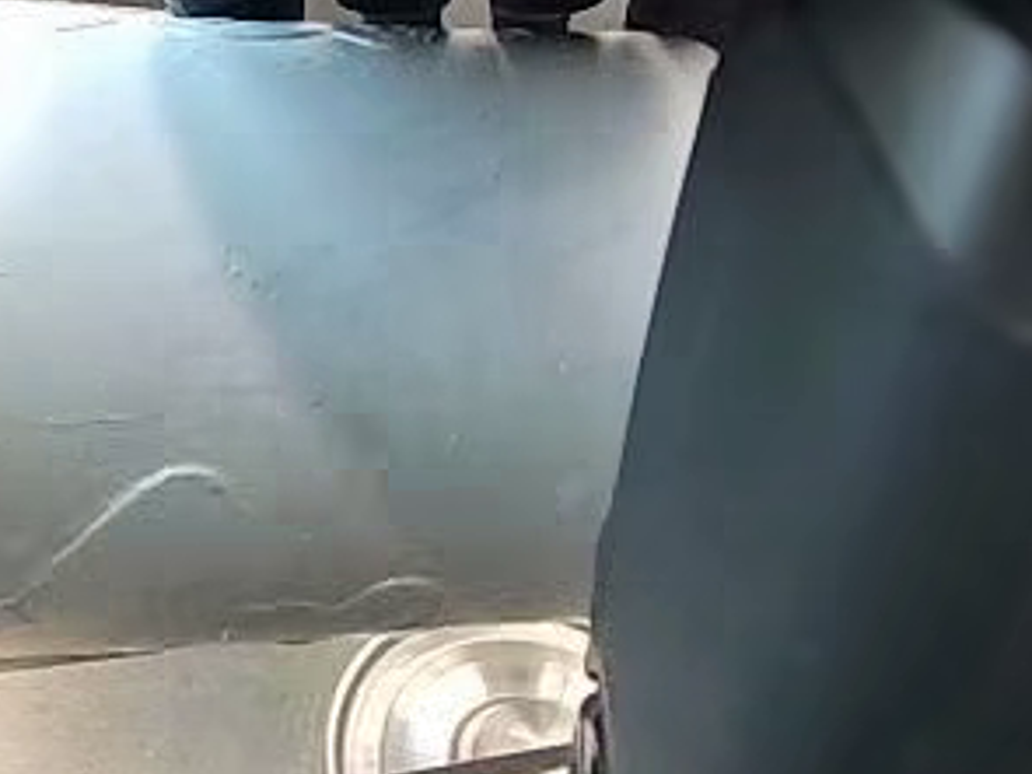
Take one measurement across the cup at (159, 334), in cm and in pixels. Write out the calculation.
Physical span ≈ 5.4 cm
Endpoints: (154, 649), (165, 19)
Span in the image = sqrt((165 - 154)^2 + (649 - 19)^2) = 630 px
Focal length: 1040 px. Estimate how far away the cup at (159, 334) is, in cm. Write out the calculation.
Depth = focal length * physical span / span in the image = 1040 * 5.4 / 630 = 8.9 cm
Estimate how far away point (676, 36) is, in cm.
10.2
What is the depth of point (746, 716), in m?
0.061
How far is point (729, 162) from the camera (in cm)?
6.2
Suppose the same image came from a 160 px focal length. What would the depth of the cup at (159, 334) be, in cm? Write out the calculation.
Depth = focal length * physical span / span in the image = 160 * 5.4 / 630 = 1.4 cm
